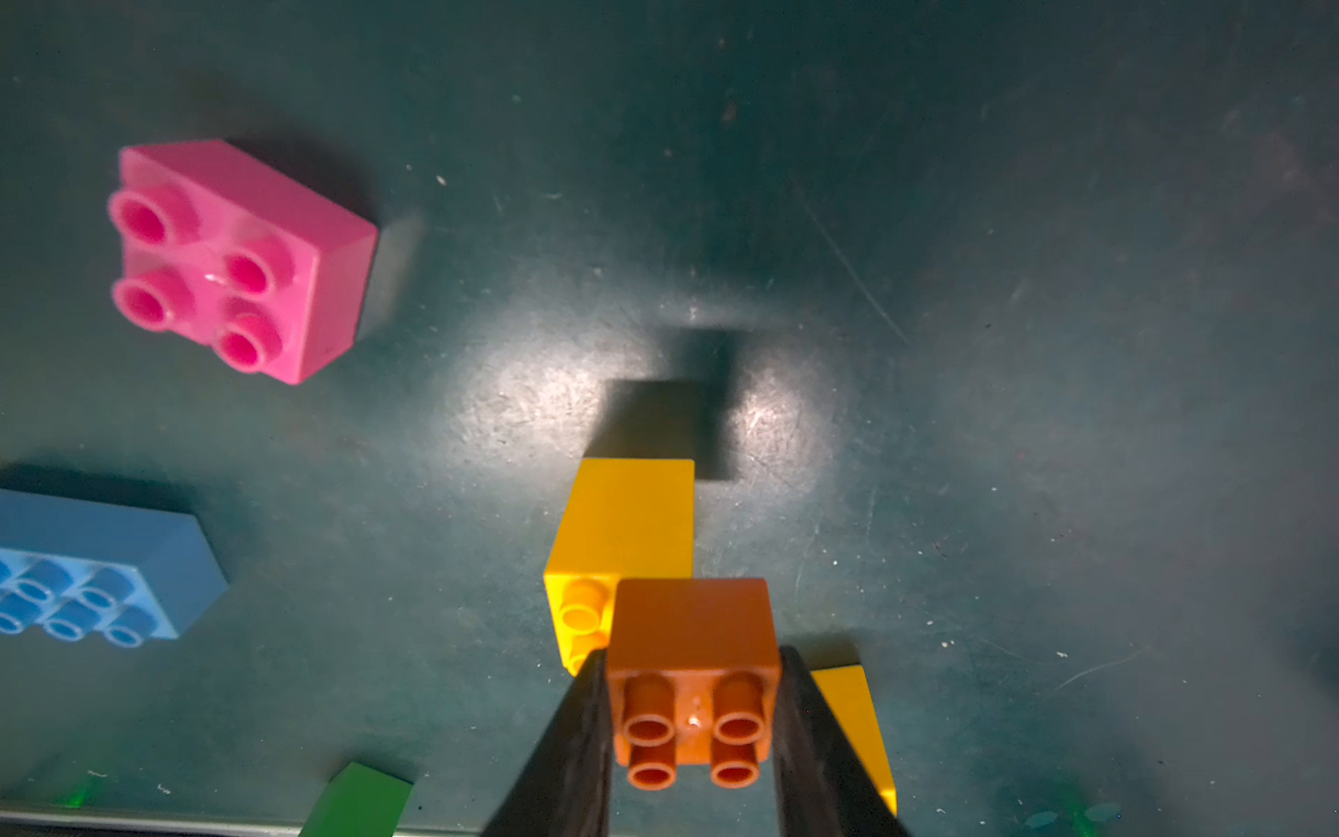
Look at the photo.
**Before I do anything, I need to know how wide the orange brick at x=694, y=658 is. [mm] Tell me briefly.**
roughly 30 millimeters

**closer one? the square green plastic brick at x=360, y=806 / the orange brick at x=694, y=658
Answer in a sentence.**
That's the orange brick.

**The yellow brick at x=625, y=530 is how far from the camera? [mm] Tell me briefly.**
110 millimeters from the camera.

